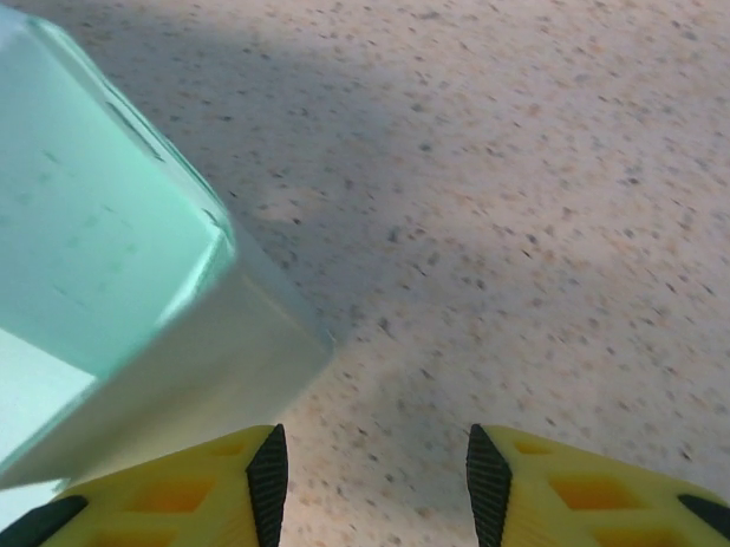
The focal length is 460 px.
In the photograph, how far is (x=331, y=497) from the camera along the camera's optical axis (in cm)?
14.0

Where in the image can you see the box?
[97, 260]

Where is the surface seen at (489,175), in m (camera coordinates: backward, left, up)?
(-0.166, -0.045, 0.035)

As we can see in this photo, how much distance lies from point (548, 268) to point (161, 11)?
0.190 meters

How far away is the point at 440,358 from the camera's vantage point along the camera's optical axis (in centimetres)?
14.9

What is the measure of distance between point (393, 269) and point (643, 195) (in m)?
0.092

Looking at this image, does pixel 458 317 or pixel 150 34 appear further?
pixel 150 34

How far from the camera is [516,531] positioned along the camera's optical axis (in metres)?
0.064

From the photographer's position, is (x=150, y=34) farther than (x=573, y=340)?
Yes

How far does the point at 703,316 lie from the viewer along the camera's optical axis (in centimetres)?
14.8

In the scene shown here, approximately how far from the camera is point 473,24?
0.185 m

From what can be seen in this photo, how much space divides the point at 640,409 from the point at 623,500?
3.68 inches

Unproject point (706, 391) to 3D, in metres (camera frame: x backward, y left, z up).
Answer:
(-0.141, -0.107, -0.037)

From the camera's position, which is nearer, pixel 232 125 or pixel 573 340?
pixel 573 340

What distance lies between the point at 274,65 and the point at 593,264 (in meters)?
0.142

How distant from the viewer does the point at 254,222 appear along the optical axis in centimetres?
16.7

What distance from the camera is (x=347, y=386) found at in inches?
5.85

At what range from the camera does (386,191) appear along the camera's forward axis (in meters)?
0.167
